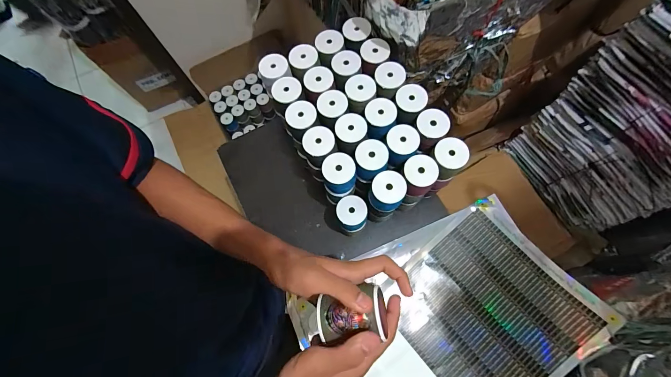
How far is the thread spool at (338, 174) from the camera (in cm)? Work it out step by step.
Edges: (338, 152), (338, 196)
True span ≈ 7.7 cm
Span in the image = 196 - 152 = 44 px
Focal length ≈ 300 px
Distance from the camera = focal length * true span / span in the image = 300 * 7.7 / 44 = 52.5 cm
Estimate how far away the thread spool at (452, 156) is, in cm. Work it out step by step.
Edges: (449, 137), (449, 179)
True span ≈ 7.3 cm
Span in the image = 179 - 137 = 42 px
Distance from the camera = focal length * true span / span in the image = 300 * 7.3 / 42 = 52.1 cm
